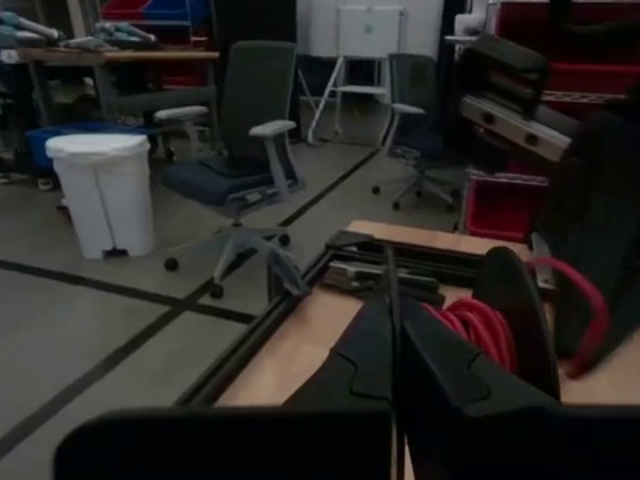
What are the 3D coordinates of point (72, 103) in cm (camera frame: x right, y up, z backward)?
(-182.5, 101.3, -335.8)

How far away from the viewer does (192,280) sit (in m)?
2.16

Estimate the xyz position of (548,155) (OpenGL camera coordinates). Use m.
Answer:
(0.093, 0.035, -0.168)

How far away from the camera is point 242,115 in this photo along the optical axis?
6.814 ft

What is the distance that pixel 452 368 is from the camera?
0.220ft

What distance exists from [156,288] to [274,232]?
0.69 meters

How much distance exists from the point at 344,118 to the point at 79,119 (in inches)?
111.92

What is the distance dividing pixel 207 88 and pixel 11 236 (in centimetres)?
168.6

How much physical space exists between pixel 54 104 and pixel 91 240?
4.785ft

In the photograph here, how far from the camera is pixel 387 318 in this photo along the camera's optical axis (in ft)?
0.30

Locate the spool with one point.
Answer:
(496, 320)

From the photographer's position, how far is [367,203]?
10.339ft

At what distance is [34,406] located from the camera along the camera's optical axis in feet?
4.74

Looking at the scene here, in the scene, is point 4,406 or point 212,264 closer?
point 4,406

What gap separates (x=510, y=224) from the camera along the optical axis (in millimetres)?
1782

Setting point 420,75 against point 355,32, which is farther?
point 355,32

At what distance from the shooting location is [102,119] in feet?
10.39
